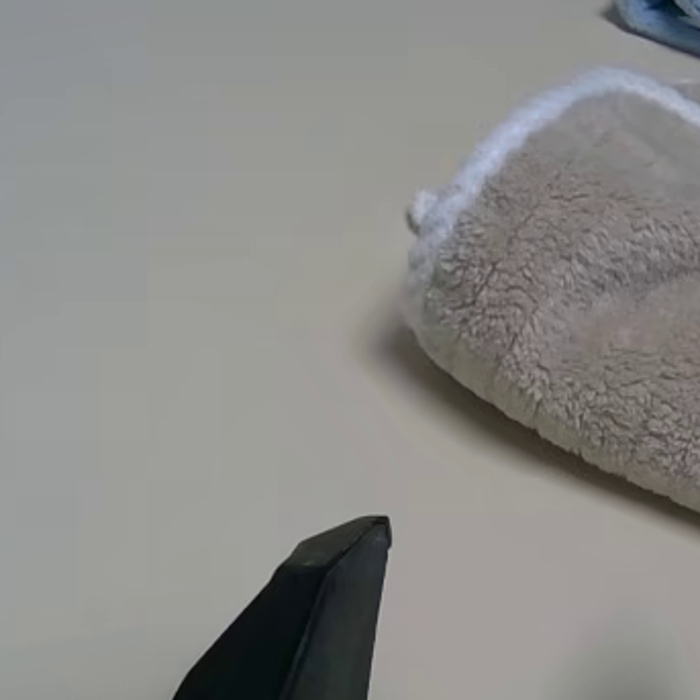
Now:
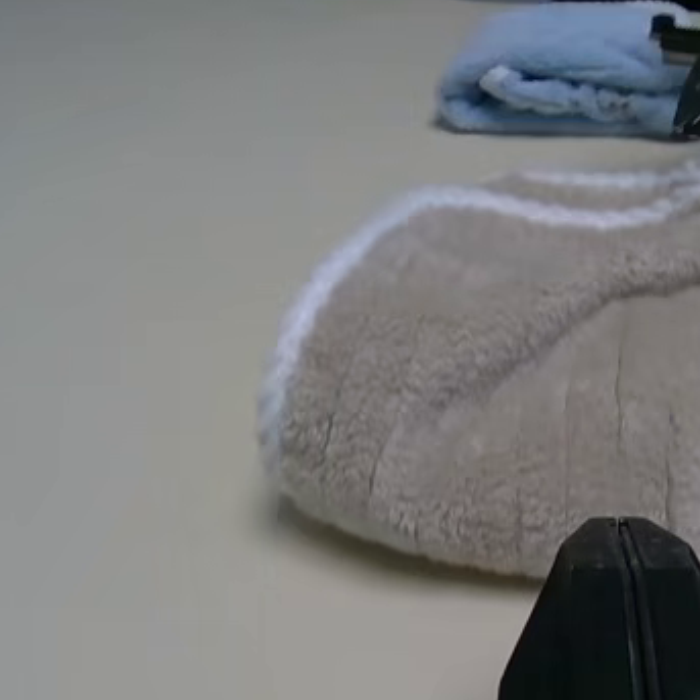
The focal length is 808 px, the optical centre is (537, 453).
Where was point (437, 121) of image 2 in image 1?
[609, 12]
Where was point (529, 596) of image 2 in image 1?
[621, 501]
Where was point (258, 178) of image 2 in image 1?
[419, 13]
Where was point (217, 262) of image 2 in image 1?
[364, 83]
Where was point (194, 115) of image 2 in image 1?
out of view
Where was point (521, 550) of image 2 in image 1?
[635, 452]
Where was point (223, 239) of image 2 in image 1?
[374, 63]
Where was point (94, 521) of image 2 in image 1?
[201, 297]
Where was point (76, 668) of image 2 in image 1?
[160, 433]
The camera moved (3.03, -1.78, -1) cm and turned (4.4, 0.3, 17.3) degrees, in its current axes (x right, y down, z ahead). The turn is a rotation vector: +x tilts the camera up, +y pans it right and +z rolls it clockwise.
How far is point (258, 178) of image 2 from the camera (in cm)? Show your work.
In image 1: (419, 13)
Lens distortion: small
With the camera's turn undone = (419, 13) rotated by (-4.4, -0.3, -17.3) degrees = (307, 142)
Disparity in x = 307 - 258 = 49 px
Pixels from centre = 307 - 537 = -230 px
Depth = (focal length * move right - pixels from centre * move ahead) / disparity = (808 * 3.03 - (-230) * (-1)) / 49 = (2448.24 - 230) / 49 = 2218.24 / 49 = 45.3 cm
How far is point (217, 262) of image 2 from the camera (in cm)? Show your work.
In image 1: (364, 83)
Lens distortion: small
With the camera's turn undone = (364, 83) rotated by (-4.4, -0.3, -17.3) degrees = (274, 220)
Disparity in x = 274 - 217 = 57 px
Pixels from centre = 274 - 537 = -263 px
Depth = (focal length * move right - pixels from centre * move ahead) / disparity = (808 * 3.03 - (-263) * (-1)) / 57 = (2448.24 - 263) / 57 = 2185.24 / 57 = 38.3 cm
